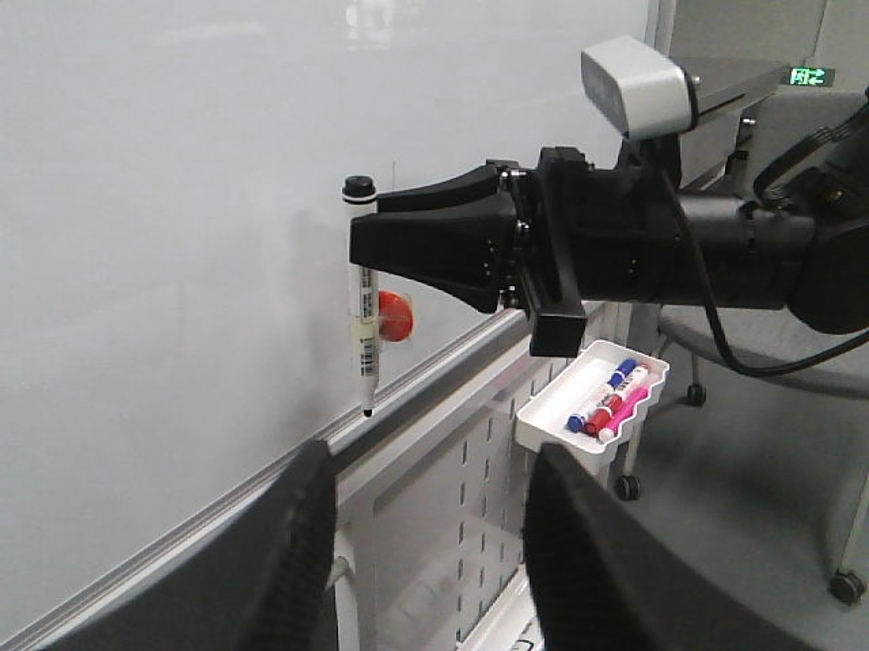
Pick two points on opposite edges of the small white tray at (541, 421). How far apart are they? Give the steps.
Real span ≈ 9.5 cm
Edges: (558, 377), (632, 433)
Apparent span = √((632 - 558)² + (433 - 377)²) = 93 px
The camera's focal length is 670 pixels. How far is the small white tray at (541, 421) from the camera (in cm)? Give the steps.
Depth = focal length · real span / apparent span = 670 · 9.5 / 93 = 68.4 cm
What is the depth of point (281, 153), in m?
0.303
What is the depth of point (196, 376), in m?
0.293
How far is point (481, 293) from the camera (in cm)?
29.8
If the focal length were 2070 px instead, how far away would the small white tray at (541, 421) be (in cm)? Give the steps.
Depth = focal length · real span / apparent span = 2070 · 9.5 / 93 = 211.5 cm
